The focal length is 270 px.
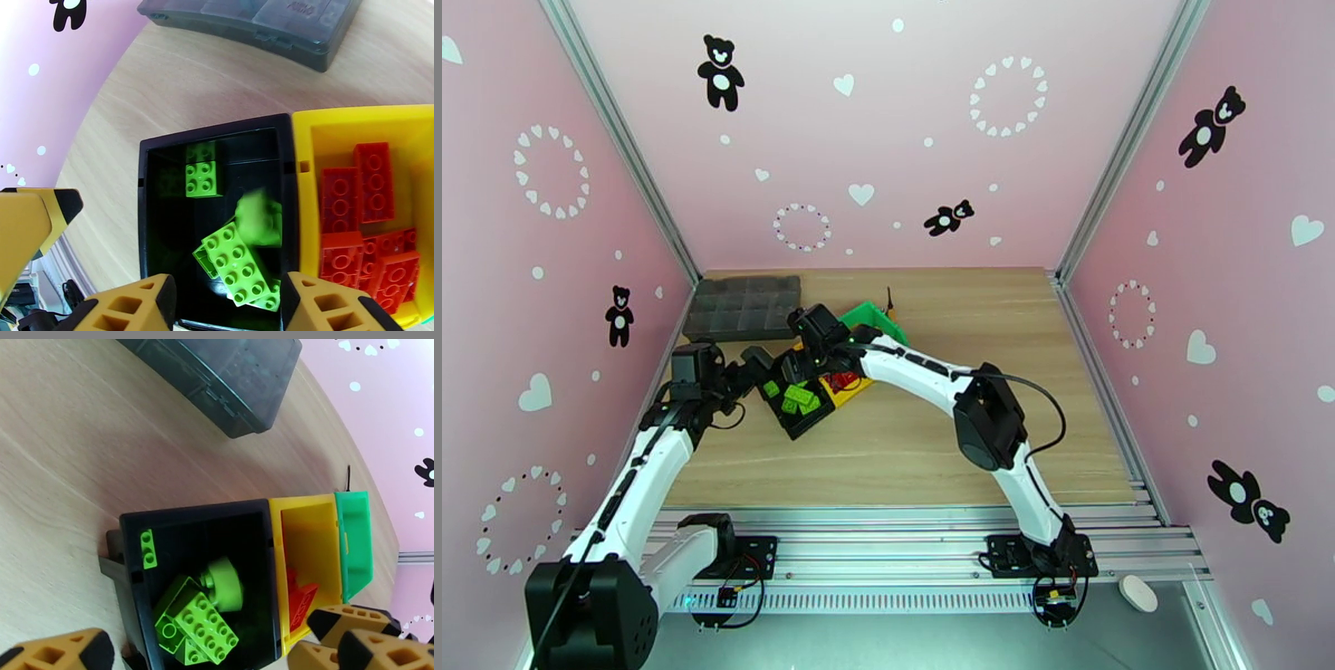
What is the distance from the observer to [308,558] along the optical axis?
0.314 m

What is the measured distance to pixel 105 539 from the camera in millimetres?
206

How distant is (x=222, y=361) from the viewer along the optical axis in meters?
0.226

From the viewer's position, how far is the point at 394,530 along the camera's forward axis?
28.38 inches

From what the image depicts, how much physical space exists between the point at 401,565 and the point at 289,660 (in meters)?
0.924

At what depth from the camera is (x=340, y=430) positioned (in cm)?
50.2

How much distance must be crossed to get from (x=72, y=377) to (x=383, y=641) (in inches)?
10.89

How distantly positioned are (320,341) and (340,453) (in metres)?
0.224

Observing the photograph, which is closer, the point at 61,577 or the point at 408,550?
the point at 61,577

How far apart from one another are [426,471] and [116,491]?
652mm

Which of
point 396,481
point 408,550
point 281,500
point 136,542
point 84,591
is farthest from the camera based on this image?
point 408,550

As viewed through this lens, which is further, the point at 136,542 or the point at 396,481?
the point at 396,481

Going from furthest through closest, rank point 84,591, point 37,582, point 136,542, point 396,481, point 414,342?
point 396,481 → point 414,342 → point 84,591 → point 37,582 → point 136,542

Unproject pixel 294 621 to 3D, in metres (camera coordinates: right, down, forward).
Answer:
(0.088, 0.132, 0.277)

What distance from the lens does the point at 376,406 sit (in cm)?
44.4

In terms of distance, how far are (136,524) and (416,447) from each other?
59.8 cm

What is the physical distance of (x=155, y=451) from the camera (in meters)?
0.243

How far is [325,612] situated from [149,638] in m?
0.126

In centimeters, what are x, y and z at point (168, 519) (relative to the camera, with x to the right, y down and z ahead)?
(-2.8, 0.9, 15.8)

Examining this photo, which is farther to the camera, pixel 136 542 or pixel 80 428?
pixel 80 428

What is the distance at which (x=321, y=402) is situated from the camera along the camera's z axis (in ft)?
1.515

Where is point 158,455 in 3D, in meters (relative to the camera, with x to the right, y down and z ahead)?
(-0.054, -0.045, 0.244)

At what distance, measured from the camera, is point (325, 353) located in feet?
1.331
